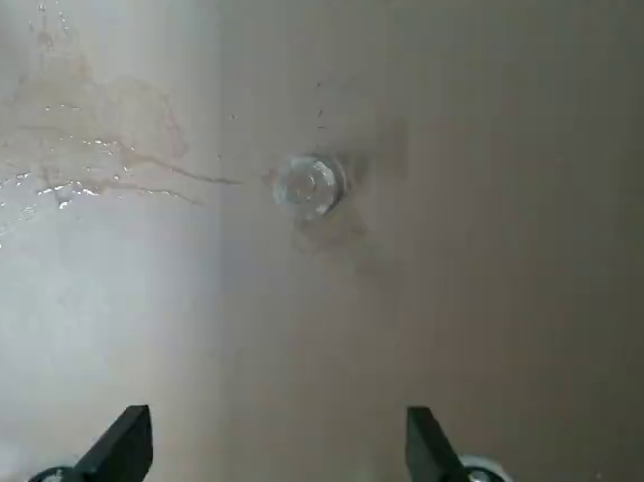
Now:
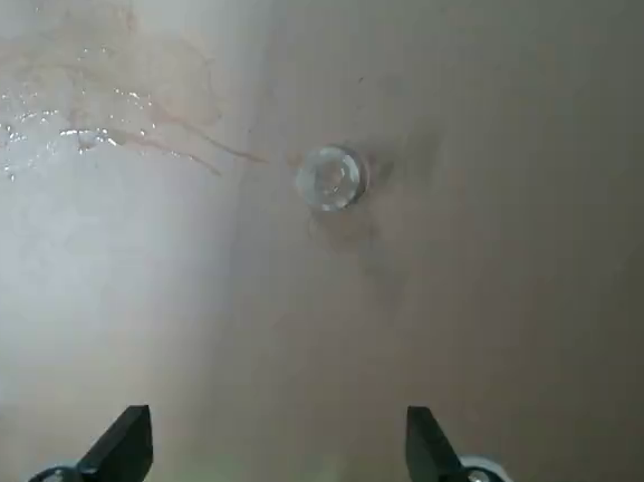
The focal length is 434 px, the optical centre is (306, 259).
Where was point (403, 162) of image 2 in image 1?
[375, 158]
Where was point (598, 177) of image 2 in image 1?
[572, 136]
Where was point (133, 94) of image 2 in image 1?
[100, 142]
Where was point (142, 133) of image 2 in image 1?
[116, 178]
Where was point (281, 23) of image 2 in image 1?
[230, 47]
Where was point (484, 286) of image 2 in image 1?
[480, 265]
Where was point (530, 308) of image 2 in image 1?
[531, 279]
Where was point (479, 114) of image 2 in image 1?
[441, 97]
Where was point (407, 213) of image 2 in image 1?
[389, 207]
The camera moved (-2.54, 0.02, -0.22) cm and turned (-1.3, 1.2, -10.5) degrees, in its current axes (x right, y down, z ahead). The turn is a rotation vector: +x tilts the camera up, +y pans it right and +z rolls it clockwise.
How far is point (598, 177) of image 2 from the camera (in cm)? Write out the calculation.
Match in image 1: (572, 136)
Lens distortion: small
Corrected for the turn = (572, 136) rotated by (1.3, -1.2, 10.5) degrees = (580, 177)
Parallax in x = 580 - 598 = -18 px
Pixels from centre = 580 - 306 = 274 px
Depth = (focal length · move right - pixels from centre · move ahead) / parallax = (434 · (-2.54) - 274 · (-0.22)) / (-18) = (-1102.36 - (-60.28)) / (-18) = -1042.08 / (-18) = 57.9 cm
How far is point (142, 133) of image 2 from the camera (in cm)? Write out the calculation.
Match in image 1: (116, 178)
Lens distortion: small
Corrected for the turn = (116, 178) rotated by (1.3, -1.2, 10.5) degrees = (123, 132)
Parallax in x = 123 - 142 = -19 px
Pixels from centre = 123 - 306 = -183 px
Depth = (focal length · move right - pixels from centre · move ahead) / parallax = (434 · (-2.54) - (-183) · (-0.22)) / (-19) = (-1102.36 - 40.26) / (-19) = -1142.62 / (-19) = 60.1 cm
